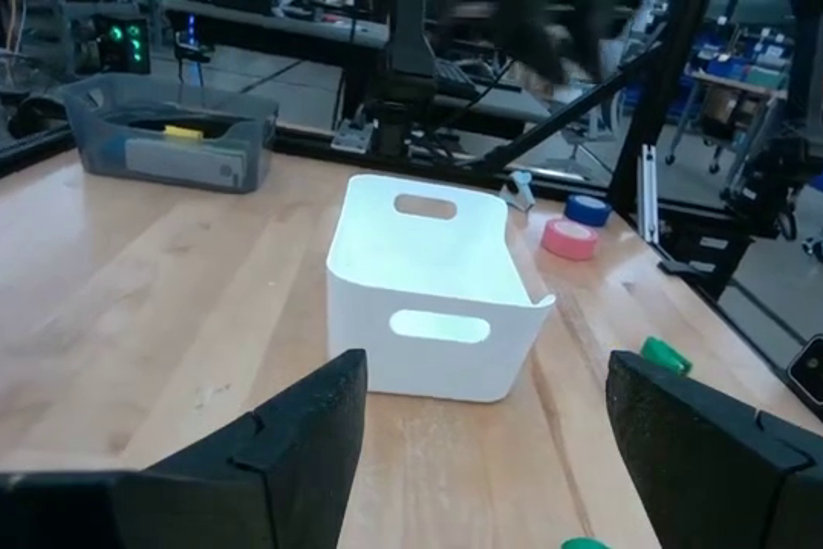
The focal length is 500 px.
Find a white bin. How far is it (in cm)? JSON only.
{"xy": [430, 306], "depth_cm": 27.8}
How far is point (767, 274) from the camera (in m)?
3.059
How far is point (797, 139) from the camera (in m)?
0.716
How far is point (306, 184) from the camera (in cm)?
62.4
